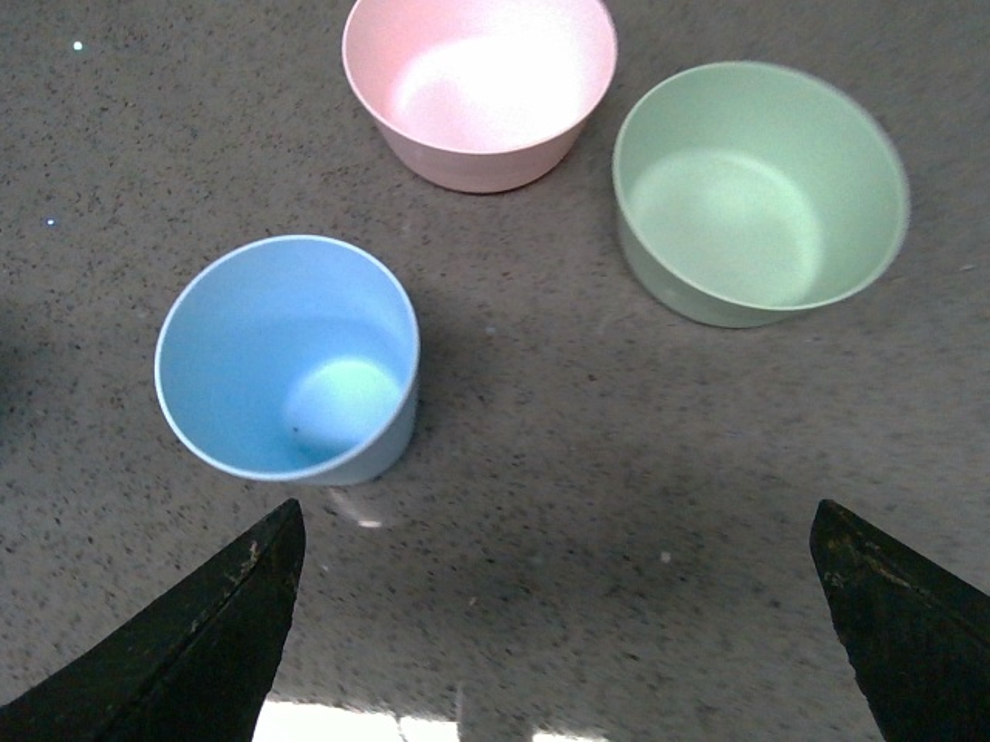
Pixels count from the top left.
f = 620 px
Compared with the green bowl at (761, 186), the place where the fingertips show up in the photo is lower.
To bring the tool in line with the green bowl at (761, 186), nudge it right.
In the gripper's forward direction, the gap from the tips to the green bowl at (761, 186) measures 22.3 cm.
